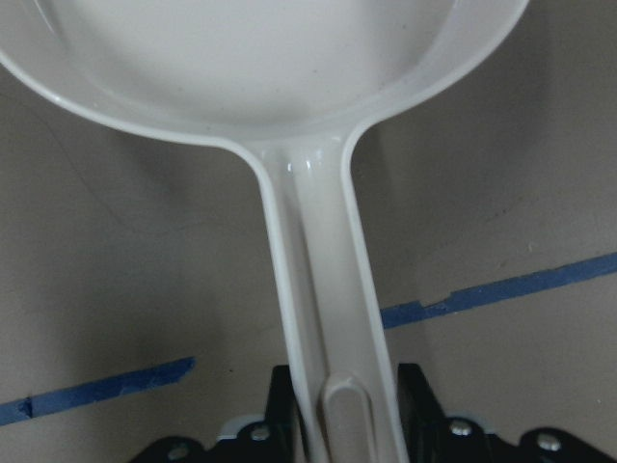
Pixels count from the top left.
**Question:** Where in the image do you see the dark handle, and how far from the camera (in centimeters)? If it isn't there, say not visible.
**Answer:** not visible

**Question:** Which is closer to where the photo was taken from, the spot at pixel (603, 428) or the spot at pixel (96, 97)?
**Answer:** the spot at pixel (96, 97)

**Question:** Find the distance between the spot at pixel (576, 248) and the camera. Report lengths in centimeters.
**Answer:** about 22.3 centimetres

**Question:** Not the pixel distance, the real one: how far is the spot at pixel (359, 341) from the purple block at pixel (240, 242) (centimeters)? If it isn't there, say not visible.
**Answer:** not visible

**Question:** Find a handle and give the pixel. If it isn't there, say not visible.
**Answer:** (328, 289)

